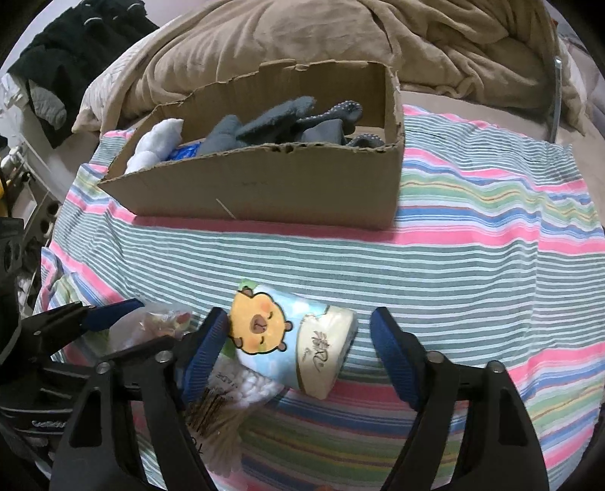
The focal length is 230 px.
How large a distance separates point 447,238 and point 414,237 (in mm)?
22

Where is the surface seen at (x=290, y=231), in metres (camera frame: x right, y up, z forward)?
(-0.006, 0.011, 0.151)

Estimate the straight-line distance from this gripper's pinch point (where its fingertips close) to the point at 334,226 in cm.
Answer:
5.7

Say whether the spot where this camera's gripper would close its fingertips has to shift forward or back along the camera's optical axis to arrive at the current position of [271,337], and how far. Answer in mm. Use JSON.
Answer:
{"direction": "back", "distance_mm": 26}

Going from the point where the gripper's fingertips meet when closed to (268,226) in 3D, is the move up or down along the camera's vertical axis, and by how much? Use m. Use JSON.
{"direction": "up", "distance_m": 0.051}

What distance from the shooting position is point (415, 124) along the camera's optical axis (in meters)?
0.187

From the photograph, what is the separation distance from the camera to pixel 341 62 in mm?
142

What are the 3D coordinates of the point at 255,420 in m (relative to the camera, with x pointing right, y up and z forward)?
(-0.026, -0.101, 0.106)

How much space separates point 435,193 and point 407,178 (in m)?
0.024

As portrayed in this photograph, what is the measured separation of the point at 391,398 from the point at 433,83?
0.418 metres

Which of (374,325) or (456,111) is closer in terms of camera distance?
(374,325)

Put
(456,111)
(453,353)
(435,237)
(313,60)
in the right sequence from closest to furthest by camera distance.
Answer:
1. (453,353)
2. (435,237)
3. (456,111)
4. (313,60)

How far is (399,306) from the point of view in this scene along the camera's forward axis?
0.115m

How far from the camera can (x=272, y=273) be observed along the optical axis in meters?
0.141

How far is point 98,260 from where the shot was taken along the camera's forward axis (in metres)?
0.185

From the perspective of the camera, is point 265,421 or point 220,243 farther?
point 220,243

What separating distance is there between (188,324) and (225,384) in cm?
5.3

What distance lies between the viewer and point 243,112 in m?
0.202

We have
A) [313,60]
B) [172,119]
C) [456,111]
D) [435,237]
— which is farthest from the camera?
[313,60]

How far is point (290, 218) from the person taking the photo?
149mm

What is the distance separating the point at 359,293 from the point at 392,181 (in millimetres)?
62

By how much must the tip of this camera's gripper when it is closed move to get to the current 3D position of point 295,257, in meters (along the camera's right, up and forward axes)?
(-0.003, 0.030, 0.013)

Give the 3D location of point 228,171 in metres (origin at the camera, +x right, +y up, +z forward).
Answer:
(-0.037, 0.040, 0.115)

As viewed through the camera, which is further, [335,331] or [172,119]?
[172,119]

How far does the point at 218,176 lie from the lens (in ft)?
0.397

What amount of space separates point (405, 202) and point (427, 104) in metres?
0.241

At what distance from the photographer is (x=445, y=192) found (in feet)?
0.451
